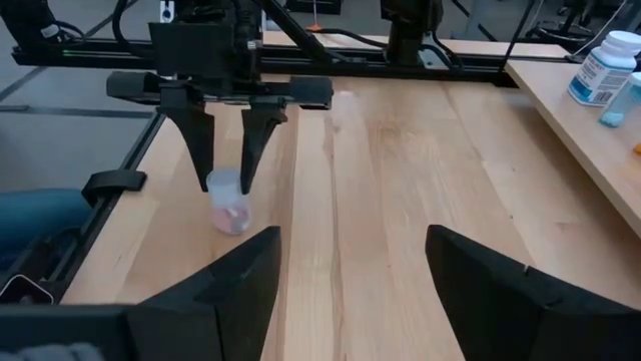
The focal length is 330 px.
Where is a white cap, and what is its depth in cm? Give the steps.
Pixel: (223, 178)
Endpoints: (222, 168), (226, 205)
Size in the image = sqrt((226 - 222)^2 + (205 - 168)^2) = 37 px
Actual size ≈ 3.3 cm
Distance = focal length * actual size / size in the image = 330 * 3.3 / 37 = 29.4 cm
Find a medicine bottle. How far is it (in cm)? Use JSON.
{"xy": [608, 65], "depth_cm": 39.6}
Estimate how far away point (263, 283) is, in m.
0.08
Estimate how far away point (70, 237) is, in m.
0.30
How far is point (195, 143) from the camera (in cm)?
27.0
